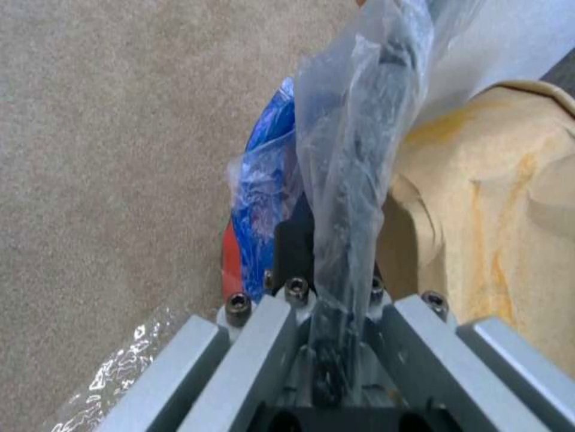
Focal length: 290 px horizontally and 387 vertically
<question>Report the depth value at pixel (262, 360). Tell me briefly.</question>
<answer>Around 0.07 meters.</answer>
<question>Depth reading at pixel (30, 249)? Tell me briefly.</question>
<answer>Somewhere near 0.28 meters.</answer>
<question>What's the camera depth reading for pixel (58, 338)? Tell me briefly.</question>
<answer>That's 0.27 meters.</answer>
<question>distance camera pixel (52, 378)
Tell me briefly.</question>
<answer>Pixel (52, 378) sits about 0.26 meters away.</answer>
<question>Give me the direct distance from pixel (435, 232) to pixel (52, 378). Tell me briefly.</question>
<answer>They're about 0.33 meters apart.</answer>
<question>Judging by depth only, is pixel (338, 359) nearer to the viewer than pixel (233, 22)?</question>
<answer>yes</answer>
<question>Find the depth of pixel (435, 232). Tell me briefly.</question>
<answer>The depth is 0.10 meters.</answer>
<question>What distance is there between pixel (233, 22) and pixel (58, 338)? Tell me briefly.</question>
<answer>Approximately 0.42 meters.</answer>
